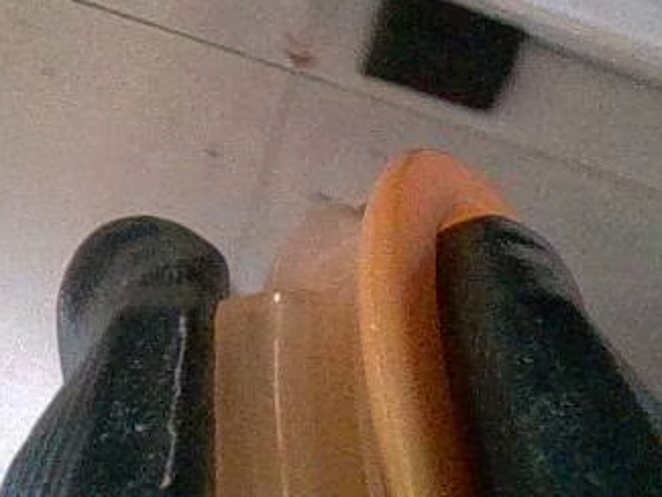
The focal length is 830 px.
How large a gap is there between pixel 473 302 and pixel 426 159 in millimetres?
27

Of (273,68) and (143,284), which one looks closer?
(143,284)

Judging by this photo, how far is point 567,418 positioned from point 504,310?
0.044 feet

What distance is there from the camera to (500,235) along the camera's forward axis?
0.084 metres

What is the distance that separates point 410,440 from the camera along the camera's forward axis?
0.069 meters

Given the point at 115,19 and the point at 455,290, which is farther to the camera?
the point at 115,19

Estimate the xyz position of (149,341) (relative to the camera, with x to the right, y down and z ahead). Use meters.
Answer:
(-0.015, 0.008, 0.069)

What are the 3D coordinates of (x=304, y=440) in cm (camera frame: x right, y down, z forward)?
(-0.2, 1.7, 7.4)

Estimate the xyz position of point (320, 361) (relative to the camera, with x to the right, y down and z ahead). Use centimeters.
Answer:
(-0.1, 1.1, 7.9)

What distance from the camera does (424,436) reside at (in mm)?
69

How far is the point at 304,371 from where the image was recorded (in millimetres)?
78

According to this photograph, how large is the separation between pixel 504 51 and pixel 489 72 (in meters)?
0.018

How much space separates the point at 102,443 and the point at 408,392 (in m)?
0.026

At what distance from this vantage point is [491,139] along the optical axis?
679mm

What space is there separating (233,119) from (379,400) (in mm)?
570

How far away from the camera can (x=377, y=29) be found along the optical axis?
2.065 ft

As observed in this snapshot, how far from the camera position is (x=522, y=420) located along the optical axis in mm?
64

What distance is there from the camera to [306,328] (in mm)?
80

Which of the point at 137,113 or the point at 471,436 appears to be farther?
the point at 137,113

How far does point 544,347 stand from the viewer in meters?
0.069

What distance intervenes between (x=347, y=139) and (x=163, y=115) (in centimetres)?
14.2
